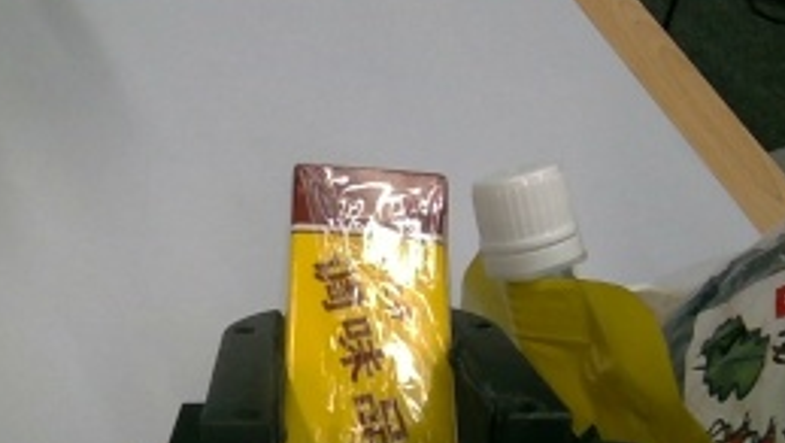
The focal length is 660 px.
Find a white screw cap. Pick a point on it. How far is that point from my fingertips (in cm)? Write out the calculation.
Where the fingertips would meet: pixel (354, 357), depth ≈ 11.2 cm
White screw cap: pixel (528, 232), depth ≈ 13.6 cm
Ahead = object depth - fingertip depth = 13.6 - 11.2 = 2.4 cm
Right of the fingertips ≈ 3.8 cm
Down from the fingertips ≈ -2.4 cm
Distance = √(ahead² + right² + down²) = √(2.4² + 3.8² + (-2.4)²) = 5.1 cm
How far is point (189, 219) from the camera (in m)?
0.348
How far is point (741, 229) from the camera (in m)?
0.397
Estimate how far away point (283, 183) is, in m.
0.364
